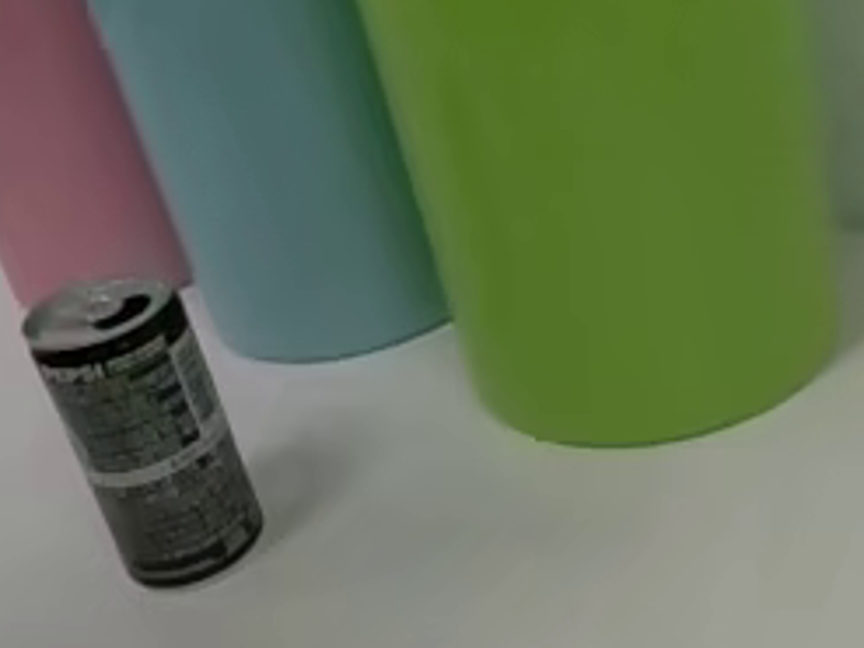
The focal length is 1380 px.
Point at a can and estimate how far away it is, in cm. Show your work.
Location: (145, 429)
Opposite edges: (86, 284), (214, 572)
Span in pixels = √((214 − 86)² + (572 − 284)²) = 315 px
True span ≈ 10.9 cm
Depth = focal length × true span / span in pixels = 1380 × 10.9 / 315 = 47.8 cm
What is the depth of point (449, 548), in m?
0.47
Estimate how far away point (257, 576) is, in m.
0.48
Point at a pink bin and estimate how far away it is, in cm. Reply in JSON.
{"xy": [1, 43], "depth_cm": 63.3}
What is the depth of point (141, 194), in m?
0.68
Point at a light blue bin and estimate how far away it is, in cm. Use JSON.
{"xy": [264, 64], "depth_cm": 53.8}
